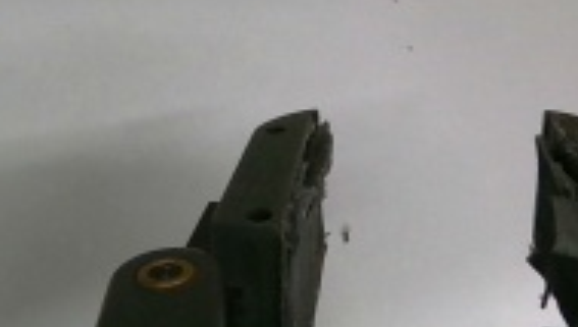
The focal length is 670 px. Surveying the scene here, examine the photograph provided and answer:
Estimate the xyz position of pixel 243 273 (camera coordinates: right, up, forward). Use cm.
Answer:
(-0.5, -1.3, 7.8)

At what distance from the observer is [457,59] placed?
0.208 metres

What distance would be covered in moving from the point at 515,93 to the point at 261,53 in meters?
0.093

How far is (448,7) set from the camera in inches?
8.37

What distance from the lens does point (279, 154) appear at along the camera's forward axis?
92 millimetres

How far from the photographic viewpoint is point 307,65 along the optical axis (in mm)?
181

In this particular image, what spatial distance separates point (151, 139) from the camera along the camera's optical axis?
0.156 m

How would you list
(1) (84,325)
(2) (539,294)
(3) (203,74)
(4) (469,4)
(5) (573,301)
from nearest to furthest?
(5) (573,301) < (1) (84,325) < (3) (203,74) < (2) (539,294) < (4) (469,4)

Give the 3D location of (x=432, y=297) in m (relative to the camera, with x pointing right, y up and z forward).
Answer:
(0.039, -0.036, 0.177)

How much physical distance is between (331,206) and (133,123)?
0.173 feet

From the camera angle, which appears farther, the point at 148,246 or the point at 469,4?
the point at 469,4

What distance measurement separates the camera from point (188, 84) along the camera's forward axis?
163 millimetres

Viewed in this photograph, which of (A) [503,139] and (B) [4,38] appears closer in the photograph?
(B) [4,38]

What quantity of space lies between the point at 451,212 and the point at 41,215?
107 millimetres

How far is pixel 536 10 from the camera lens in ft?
0.769

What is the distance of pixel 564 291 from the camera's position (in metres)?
0.078

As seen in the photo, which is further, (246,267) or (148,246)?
(148,246)

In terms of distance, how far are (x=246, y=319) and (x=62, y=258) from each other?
7.3 cm

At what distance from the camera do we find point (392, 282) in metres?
0.173

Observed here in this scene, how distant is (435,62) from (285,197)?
134 mm

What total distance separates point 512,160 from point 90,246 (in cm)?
13.0

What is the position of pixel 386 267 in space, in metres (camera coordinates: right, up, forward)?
(0.026, -0.027, 0.174)

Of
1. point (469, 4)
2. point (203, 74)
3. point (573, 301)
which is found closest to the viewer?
point (573, 301)
